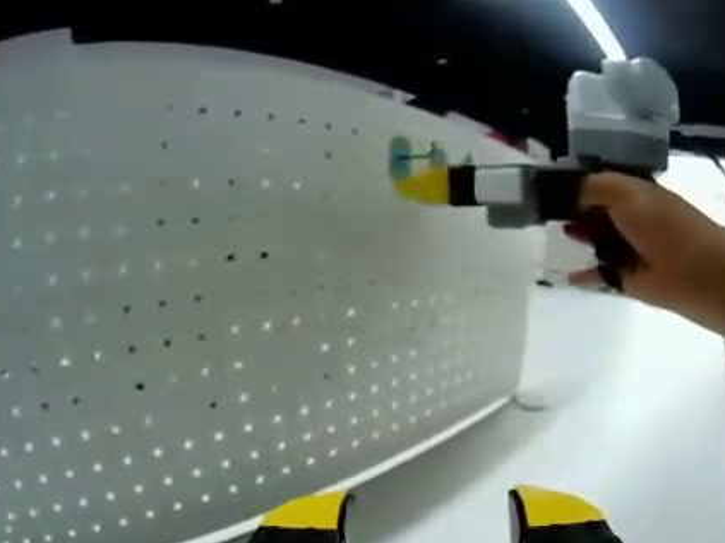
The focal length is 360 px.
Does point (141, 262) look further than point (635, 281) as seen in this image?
Yes

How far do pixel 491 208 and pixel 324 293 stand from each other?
144 mm

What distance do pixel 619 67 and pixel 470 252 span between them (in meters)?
0.276

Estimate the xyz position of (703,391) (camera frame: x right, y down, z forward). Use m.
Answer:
(0.622, 0.202, 0.423)

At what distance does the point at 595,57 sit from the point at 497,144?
345.6cm

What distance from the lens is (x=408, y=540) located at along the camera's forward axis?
241 mm

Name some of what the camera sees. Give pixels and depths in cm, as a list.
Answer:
- white pegboard [215,314]: 24.0 cm
- white tabletop [626,417]: 39.7 cm
- small green hook [405,156]: 33.0 cm

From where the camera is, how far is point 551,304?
1.301 meters

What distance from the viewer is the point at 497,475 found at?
1.053 ft

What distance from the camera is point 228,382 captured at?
0.247 meters

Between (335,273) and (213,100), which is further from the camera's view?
(335,273)

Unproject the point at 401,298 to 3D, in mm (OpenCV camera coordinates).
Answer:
(37, 26, 344)

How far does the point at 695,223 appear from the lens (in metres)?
0.125

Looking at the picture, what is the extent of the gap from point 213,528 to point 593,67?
4.096m

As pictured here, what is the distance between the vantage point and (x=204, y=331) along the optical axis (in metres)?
0.235

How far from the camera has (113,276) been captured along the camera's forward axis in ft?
0.637

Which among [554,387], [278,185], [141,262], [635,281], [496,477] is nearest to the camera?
[635,281]

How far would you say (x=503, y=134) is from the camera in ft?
13.233
